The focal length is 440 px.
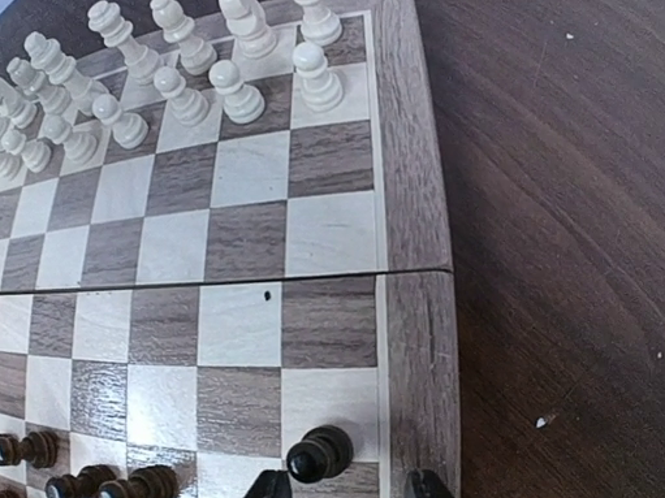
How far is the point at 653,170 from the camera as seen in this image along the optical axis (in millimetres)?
152

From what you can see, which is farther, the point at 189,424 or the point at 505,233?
the point at 505,233

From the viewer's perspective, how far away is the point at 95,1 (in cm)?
28.5

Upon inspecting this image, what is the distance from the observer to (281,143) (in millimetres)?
163

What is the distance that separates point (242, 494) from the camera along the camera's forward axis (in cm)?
12.6

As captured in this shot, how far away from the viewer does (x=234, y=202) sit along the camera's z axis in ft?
0.522

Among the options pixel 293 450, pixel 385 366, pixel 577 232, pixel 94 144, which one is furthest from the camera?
pixel 94 144

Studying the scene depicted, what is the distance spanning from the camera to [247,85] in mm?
164

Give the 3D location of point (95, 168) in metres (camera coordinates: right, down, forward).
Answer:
(-0.110, -0.038, 0.183)

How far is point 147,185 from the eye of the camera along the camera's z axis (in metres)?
0.172

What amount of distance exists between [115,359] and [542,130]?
7.70 inches

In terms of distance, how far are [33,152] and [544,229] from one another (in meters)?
0.240

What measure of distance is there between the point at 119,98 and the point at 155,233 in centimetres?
8.6

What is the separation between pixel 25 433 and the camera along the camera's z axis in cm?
15.0

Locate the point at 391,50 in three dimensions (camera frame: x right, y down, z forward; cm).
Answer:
(2.4, -8.2, 16.7)

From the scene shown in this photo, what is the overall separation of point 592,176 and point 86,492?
0.228 metres

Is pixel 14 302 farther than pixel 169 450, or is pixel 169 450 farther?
pixel 14 302

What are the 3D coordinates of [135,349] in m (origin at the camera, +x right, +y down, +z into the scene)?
(-0.073, 0.037, 0.150)

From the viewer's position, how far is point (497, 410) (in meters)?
0.140

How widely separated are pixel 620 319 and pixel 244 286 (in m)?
0.138

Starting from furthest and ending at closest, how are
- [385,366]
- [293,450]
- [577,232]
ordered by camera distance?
[577,232]
[385,366]
[293,450]

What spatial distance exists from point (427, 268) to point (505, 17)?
14.8 centimetres

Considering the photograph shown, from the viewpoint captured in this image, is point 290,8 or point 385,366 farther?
point 290,8
